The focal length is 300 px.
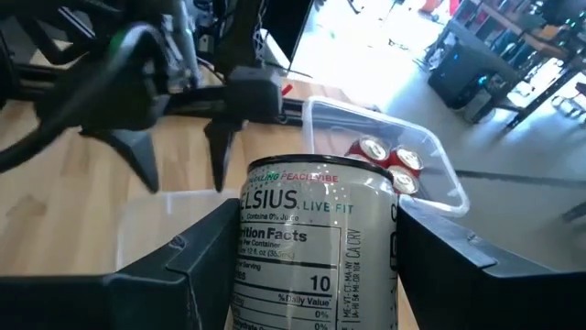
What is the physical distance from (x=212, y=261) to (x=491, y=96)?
347.3 cm

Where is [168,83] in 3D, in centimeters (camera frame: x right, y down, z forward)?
(-8.5, -5.5, 20.5)

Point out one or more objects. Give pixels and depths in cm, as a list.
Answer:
- silver soda can (315, 243): 8.1 cm

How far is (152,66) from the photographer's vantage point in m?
0.18

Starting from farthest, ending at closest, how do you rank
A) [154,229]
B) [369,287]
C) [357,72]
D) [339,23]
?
[339,23] > [357,72] > [154,229] > [369,287]

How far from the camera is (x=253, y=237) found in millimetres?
88

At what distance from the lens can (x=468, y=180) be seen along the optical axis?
7.690 feet

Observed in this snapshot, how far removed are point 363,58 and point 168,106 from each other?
133.44 inches

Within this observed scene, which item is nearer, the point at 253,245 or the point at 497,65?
the point at 253,245

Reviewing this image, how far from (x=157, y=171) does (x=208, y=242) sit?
9.35 inches

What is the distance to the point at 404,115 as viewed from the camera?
2741 millimetres

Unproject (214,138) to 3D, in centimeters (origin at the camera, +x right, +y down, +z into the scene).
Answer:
(-6.2, -2.0, 23.9)

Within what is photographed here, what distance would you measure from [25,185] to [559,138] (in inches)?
188.31

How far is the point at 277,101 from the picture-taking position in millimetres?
216

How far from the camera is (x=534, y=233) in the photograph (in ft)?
7.08

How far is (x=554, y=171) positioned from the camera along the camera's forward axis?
9.612ft

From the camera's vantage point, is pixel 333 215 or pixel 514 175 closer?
pixel 333 215

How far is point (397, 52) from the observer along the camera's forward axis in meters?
3.79
